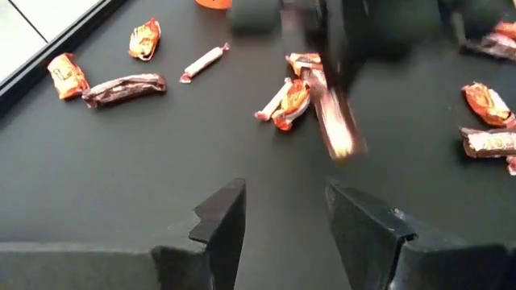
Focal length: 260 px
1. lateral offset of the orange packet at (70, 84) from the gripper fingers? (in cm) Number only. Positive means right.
-25.4
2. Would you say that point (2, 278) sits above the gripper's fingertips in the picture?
no
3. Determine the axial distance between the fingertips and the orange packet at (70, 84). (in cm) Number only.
24.1
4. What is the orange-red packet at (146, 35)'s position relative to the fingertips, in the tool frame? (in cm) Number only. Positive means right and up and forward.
-17.8, 8.0, 31.7
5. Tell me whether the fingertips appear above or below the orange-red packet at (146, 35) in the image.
below
